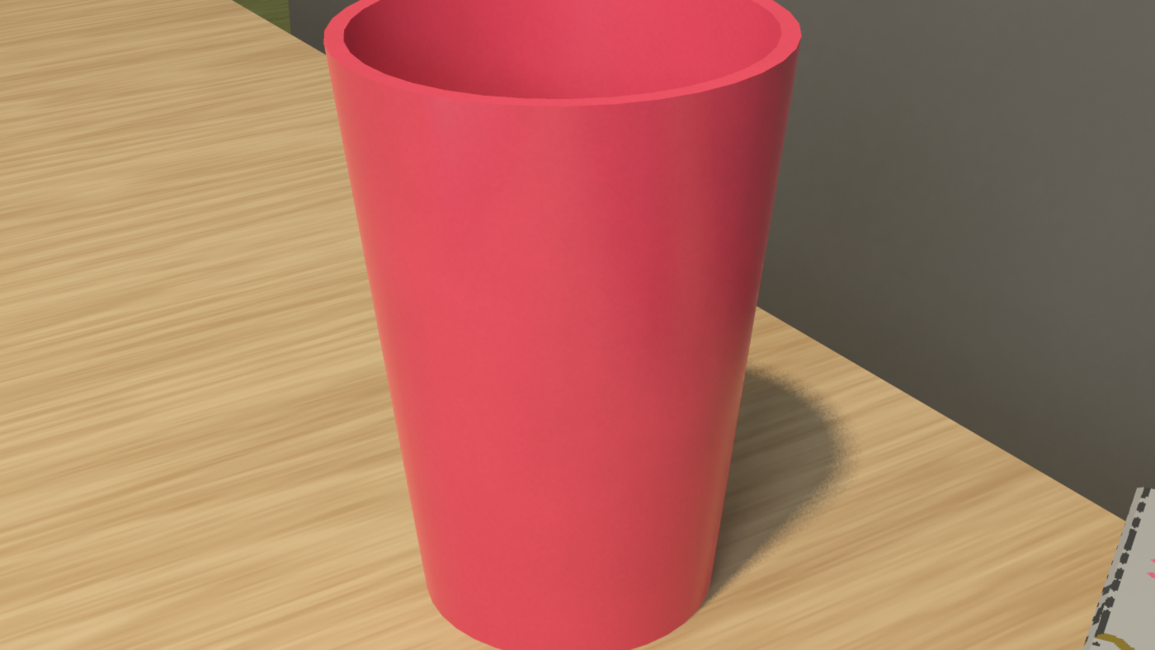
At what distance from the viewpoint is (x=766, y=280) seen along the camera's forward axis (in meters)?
0.729

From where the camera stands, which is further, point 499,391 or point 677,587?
point 677,587

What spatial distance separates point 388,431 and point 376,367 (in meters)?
0.029

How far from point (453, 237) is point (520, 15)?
0.213 ft

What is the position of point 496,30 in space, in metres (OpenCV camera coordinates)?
(-0.014, -0.051, 0.301)

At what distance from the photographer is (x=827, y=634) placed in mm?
297

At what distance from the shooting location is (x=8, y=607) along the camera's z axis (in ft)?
1.002

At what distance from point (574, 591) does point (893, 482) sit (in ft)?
0.282

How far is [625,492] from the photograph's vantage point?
0.899 feet

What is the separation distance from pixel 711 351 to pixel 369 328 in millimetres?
150

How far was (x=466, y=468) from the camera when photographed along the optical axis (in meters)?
0.275

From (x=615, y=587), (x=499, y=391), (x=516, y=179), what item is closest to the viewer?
(x=516, y=179)

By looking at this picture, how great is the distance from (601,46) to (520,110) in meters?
0.070

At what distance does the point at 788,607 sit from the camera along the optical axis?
0.997 ft

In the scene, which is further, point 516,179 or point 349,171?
point 349,171

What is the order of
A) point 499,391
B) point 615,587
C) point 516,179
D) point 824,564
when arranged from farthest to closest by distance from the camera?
point 824,564 > point 615,587 > point 499,391 > point 516,179

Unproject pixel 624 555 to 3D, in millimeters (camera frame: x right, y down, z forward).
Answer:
(8, 38, 281)

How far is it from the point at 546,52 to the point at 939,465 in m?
0.117

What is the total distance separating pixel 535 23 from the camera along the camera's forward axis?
302 millimetres

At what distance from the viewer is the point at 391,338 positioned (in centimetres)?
27.5

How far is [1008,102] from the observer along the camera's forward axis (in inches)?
23.04

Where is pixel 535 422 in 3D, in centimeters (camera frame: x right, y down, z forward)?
(-0.6, 1.5, 26.5)

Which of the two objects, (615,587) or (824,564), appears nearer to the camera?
(615,587)
